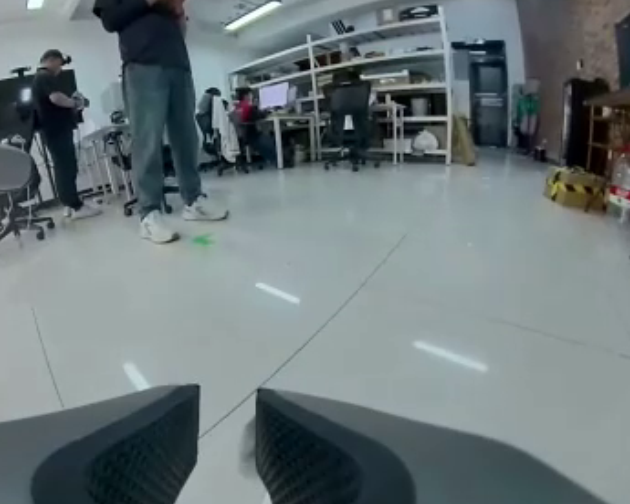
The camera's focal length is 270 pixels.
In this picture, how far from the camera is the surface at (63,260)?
That's 1.019 metres.
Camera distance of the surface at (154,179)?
The depth is 1.195 metres.
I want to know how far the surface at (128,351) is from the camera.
Approximately 0.531 metres.
